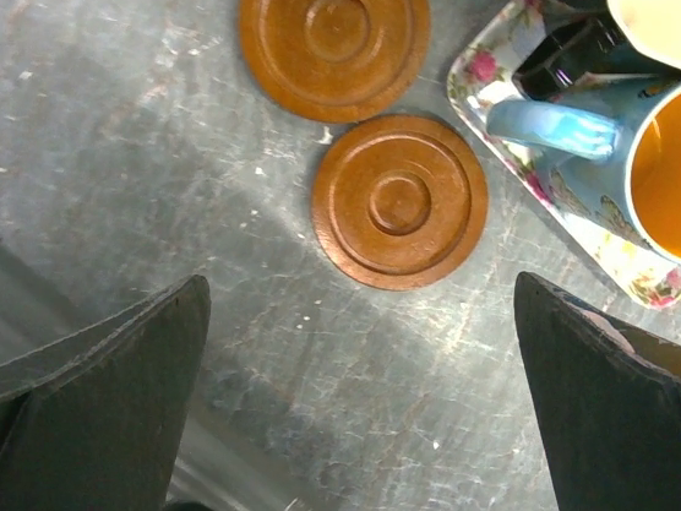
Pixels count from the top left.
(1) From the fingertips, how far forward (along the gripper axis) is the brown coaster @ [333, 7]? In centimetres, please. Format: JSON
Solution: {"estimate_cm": 20.5}
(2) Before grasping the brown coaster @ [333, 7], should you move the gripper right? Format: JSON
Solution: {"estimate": false}
